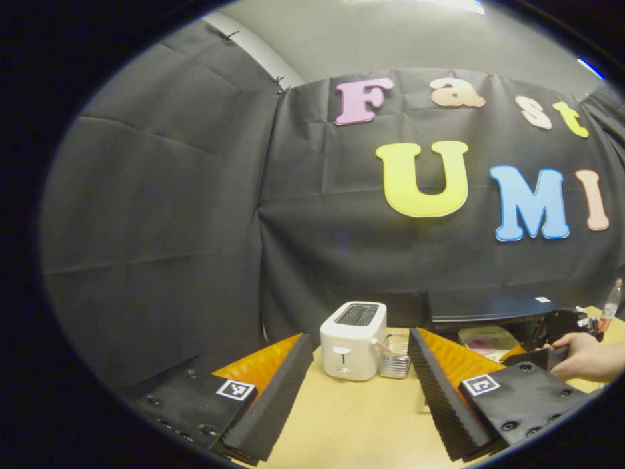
Operator: Length of the straight line joining pixel (515, 159) and pixel (480, 218)? Report lengths in m.
Robot: 0.347
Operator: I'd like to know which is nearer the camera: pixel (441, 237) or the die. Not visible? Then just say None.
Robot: None
